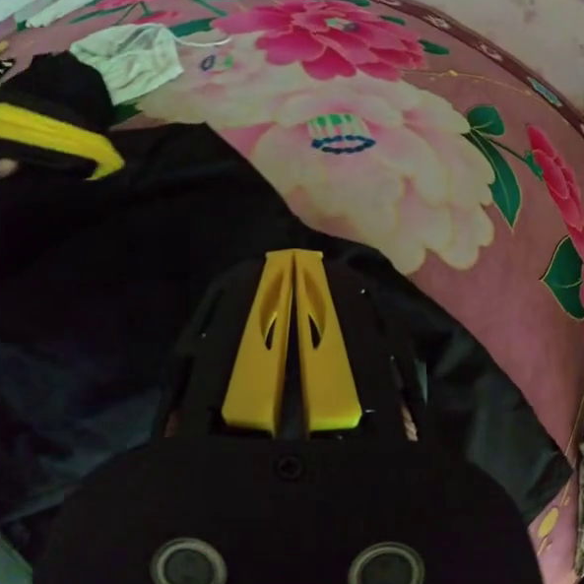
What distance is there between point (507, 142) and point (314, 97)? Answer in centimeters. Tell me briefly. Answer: The segment joining point (507, 142) and point (314, 97) has a length of 45.1 cm.
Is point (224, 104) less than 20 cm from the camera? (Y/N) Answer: N
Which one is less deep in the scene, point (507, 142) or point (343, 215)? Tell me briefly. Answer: Of point (507, 142) and point (343, 215), nearest the camera position is point (343, 215).
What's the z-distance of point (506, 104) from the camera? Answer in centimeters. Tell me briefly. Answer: Point (506, 104) lies at roughly 51.5 cm from the camera.
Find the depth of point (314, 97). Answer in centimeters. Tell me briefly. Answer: Along the camera's viewing axis, point (314, 97) is 39.7 cm out.
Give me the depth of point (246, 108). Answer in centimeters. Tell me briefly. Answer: Relative to the camera, point (246, 108) sits at a depth of 37.0 cm.
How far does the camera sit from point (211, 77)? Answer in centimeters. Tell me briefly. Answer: In camera coordinates, point (211, 77) has a depth of 39.1 cm.
